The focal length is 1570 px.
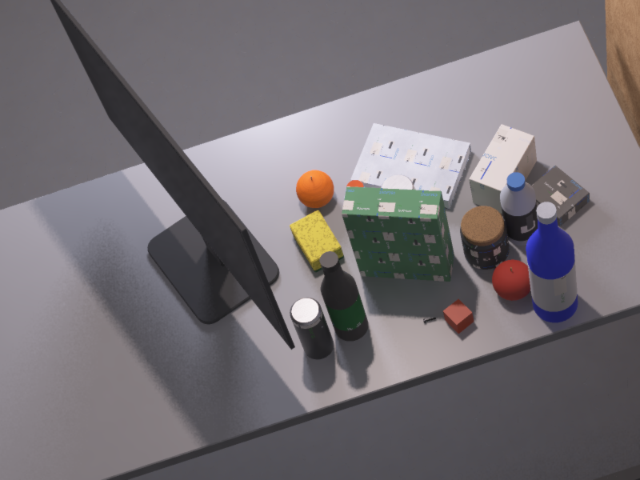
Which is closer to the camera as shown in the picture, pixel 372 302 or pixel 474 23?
pixel 372 302

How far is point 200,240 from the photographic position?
2.832m

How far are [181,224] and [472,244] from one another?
0.552 meters

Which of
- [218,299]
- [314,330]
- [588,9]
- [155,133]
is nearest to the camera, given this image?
[155,133]

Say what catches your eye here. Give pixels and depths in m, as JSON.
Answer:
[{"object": "block", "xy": [458, 316], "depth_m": 2.636}, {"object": "sponge", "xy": [315, 238], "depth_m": 2.758}]

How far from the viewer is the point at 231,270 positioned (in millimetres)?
2613

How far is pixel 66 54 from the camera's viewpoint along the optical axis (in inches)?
159.32

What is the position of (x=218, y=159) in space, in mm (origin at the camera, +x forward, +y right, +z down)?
(2929, -191, -150)

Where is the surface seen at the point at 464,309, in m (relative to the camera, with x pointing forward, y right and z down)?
(2.641, 0.243, 0.117)

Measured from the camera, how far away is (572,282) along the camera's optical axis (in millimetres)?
2548

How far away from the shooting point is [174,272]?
2807 mm

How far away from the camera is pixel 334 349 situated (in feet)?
8.804

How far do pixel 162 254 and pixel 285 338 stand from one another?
15.71 inches

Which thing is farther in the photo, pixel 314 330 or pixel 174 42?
pixel 174 42

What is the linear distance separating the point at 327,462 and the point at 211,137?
92.1cm

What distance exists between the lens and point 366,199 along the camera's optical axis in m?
2.576

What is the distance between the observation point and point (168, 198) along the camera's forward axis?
9.528ft

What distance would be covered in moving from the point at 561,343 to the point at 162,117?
3.828 ft
